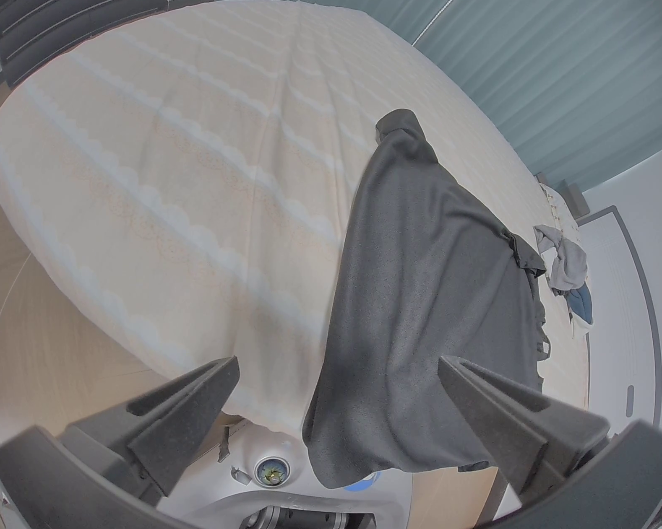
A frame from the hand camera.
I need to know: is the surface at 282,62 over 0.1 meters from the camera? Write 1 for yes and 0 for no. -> 1
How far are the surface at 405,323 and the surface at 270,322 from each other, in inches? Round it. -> 5 inches
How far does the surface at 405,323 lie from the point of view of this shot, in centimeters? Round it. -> 19 centimeters
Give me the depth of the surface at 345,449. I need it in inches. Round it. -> 5 inches
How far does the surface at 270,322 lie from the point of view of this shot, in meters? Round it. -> 0.15 meters
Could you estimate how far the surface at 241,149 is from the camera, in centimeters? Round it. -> 17 centimeters
